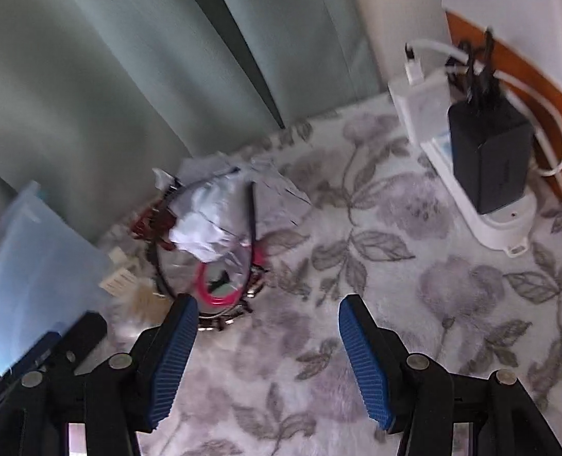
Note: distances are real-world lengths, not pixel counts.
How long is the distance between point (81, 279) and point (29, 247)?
8.0cm

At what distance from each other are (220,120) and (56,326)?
0.276m

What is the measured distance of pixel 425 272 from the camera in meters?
0.200

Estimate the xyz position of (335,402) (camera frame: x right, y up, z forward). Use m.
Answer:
(0.036, -0.113, 0.181)

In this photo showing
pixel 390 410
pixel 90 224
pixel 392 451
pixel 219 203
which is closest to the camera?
pixel 390 410

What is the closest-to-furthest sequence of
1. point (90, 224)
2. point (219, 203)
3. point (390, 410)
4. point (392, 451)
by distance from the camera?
1. point (390, 410)
2. point (392, 451)
3. point (219, 203)
4. point (90, 224)

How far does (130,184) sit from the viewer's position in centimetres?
34.7

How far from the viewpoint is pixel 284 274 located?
0.252m

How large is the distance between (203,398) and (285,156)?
24.3 centimetres

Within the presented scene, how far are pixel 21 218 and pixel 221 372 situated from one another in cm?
24.1

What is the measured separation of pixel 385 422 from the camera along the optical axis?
0.220ft

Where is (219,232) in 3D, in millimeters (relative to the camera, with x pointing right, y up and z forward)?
(-42, -3, 212)

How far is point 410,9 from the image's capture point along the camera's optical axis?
23.2cm

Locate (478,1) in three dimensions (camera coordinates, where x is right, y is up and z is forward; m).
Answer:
(0.170, 0.182, 0.174)

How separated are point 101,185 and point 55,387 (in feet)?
1.075

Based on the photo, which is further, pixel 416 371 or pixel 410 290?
pixel 410 290

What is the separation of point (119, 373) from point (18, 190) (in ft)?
1.274

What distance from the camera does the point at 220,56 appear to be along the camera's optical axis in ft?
0.840

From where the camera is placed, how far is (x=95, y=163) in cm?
30.9

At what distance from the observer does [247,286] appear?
9.79 inches

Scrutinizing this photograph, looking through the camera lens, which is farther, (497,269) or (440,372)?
(497,269)

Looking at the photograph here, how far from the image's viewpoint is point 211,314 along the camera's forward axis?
0.255 m
